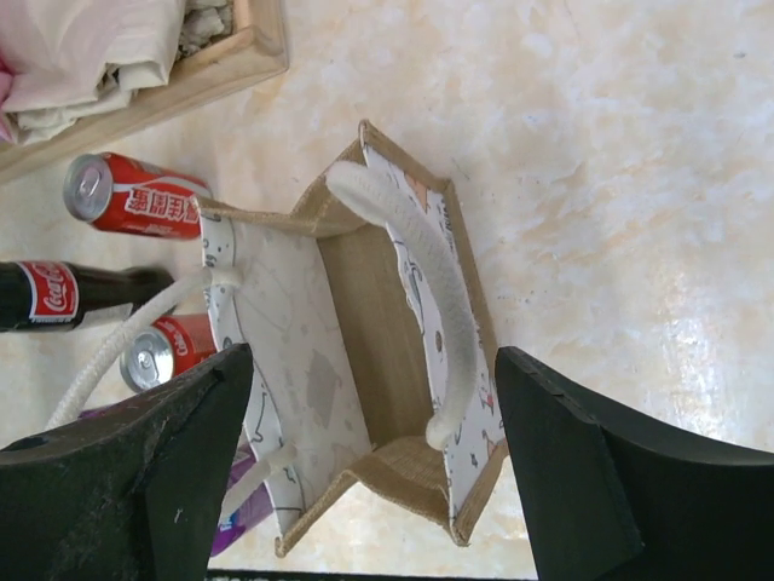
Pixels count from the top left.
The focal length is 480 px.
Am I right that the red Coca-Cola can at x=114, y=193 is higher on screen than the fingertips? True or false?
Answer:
True.
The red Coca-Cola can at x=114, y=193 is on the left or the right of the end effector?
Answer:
Left.
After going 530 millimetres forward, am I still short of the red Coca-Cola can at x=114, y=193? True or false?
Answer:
False.
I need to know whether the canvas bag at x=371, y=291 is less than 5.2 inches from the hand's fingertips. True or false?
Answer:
False.
